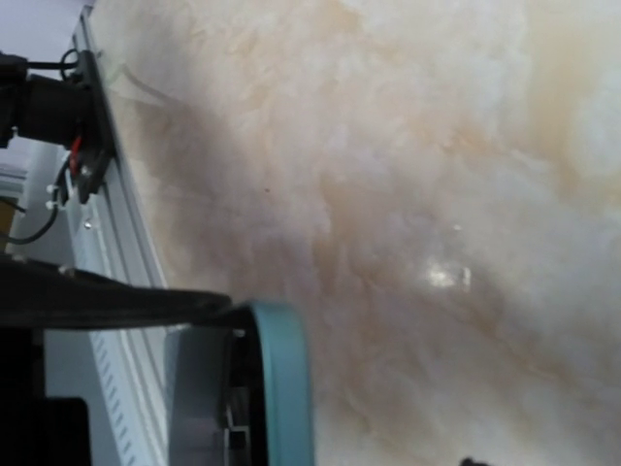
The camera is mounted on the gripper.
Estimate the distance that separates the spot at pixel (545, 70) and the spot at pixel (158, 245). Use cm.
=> 24.9
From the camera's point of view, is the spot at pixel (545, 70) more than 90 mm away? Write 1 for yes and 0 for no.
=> 1
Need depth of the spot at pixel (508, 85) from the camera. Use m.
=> 0.143
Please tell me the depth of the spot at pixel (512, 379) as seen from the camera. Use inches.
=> 5.2
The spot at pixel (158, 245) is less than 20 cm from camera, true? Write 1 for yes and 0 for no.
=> 0
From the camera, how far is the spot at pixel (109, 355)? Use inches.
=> 13.8
